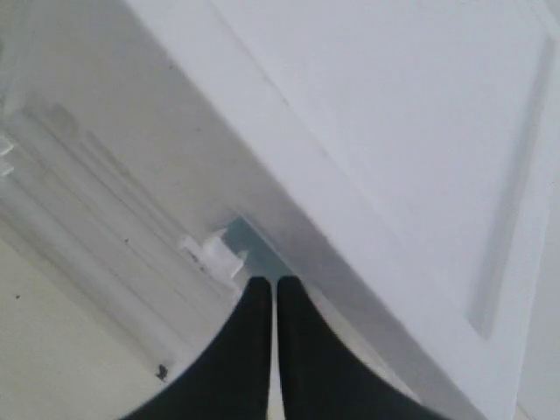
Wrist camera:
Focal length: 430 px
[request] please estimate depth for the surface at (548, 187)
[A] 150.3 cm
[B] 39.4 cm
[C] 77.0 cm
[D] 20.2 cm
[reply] D
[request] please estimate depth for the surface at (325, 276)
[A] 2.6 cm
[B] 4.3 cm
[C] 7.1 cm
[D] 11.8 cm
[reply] D
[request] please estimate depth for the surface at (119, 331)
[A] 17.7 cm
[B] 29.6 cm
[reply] B
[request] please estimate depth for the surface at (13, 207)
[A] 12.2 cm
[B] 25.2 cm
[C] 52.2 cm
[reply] B
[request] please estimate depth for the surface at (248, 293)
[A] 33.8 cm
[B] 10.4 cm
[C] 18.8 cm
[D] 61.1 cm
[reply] B
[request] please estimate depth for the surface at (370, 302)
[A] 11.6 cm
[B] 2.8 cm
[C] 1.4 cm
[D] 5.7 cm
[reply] A
